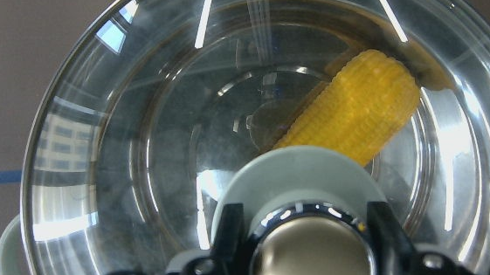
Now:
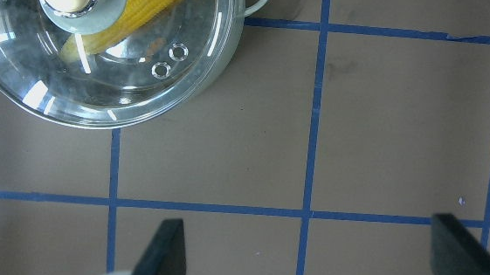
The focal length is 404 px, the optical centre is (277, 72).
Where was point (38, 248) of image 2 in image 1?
out of view
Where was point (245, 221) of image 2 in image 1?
out of view
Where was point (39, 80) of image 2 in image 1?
out of view
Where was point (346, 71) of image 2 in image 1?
out of view
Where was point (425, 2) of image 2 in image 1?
out of view
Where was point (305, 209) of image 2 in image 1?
out of view
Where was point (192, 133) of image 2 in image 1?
out of view
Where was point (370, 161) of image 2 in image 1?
out of view
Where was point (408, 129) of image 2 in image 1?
out of view
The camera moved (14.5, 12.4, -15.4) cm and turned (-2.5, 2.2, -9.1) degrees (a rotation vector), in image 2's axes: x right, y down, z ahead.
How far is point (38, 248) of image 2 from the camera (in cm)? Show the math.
Same point in image 1: out of view, so can't triangulate
Depth: about 51.2 cm
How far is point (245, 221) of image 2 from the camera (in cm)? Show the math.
Same point in image 1: out of view, so can't triangulate
Depth: about 51.7 cm
